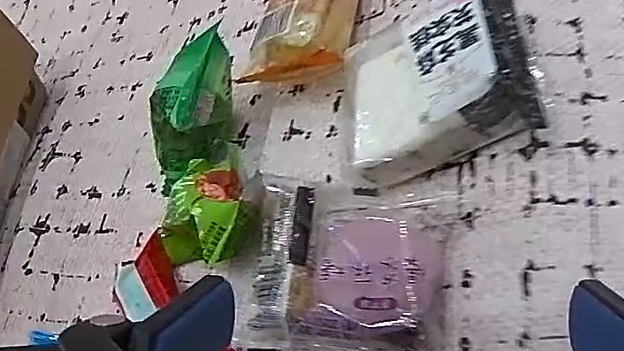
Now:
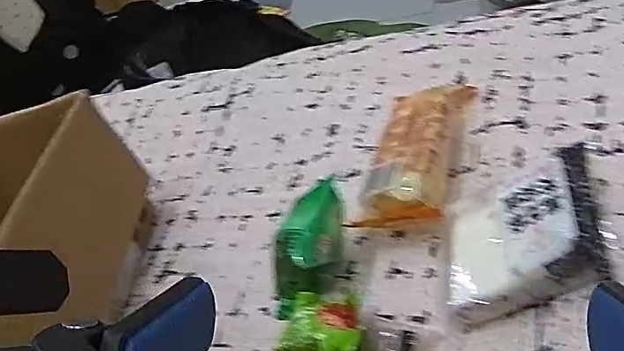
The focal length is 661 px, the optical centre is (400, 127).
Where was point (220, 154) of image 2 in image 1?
[113, 23]
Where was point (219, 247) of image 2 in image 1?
[107, 122]
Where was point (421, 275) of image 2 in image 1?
[322, 133]
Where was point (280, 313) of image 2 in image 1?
[165, 187]
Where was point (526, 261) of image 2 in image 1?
[438, 106]
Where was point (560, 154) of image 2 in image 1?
out of view
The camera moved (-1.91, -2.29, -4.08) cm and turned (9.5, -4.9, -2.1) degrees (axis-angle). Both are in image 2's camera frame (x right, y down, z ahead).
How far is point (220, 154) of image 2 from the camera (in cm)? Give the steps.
In image 1: (113, 23)
Lens distortion: too large to triangulate
Depth ≈ 42.5 cm
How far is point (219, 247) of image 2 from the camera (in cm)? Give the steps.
In image 1: (107, 122)
Lens distortion: too large to triangulate
Depth ≈ 35.3 cm
